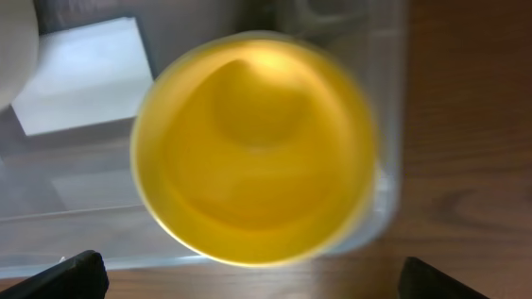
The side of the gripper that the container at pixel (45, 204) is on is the left.
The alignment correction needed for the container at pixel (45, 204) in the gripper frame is 8 in left and 3 in down.
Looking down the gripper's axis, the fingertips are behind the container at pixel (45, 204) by 7 in.
